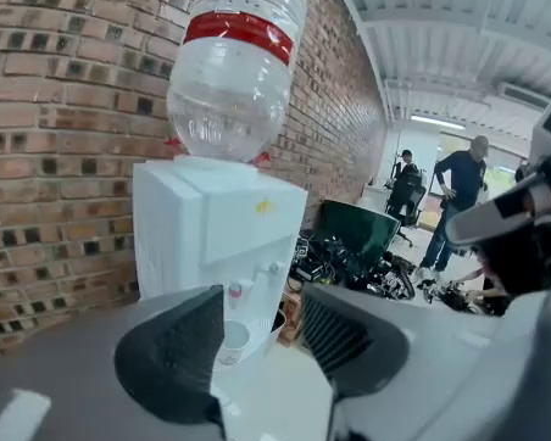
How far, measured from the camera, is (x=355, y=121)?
174.5 cm

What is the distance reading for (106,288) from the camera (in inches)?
18.14

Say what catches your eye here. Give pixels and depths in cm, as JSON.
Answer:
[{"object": "cup", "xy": [235, 339], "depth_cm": 37.6}]

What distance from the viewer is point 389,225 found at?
132.8 centimetres

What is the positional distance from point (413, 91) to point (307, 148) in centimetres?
303.4

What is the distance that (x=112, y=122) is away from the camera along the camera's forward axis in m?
0.34

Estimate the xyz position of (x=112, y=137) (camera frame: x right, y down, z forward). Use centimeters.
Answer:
(-42.6, -20.9, 35.2)

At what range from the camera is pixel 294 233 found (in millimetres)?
411

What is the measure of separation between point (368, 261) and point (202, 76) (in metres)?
1.74

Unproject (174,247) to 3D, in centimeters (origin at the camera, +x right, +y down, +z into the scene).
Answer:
(-12.1, 3.5, 20.5)

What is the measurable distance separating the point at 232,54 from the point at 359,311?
1.084ft

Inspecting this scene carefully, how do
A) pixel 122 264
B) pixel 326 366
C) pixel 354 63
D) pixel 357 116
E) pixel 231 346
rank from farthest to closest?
pixel 357 116
pixel 354 63
pixel 122 264
pixel 231 346
pixel 326 366

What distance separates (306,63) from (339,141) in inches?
33.36

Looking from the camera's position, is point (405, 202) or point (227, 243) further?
point (405, 202)

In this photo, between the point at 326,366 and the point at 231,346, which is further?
the point at 231,346

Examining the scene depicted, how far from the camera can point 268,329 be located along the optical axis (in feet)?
1.67

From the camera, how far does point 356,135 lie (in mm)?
1914

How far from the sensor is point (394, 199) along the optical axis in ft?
8.73
